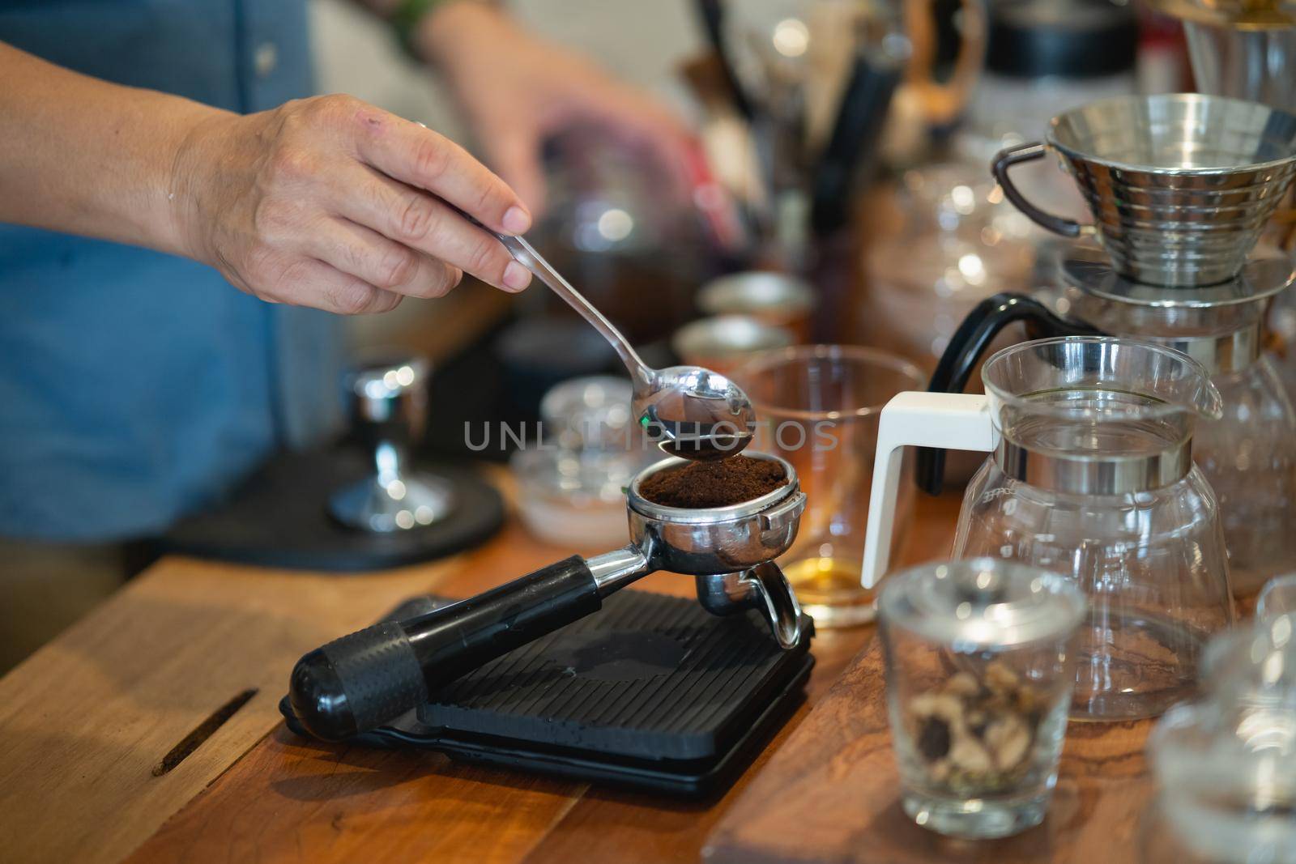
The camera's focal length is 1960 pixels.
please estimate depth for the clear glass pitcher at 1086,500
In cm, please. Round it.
68 centimetres
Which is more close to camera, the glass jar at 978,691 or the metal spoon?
the glass jar
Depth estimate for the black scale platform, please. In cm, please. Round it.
71 centimetres
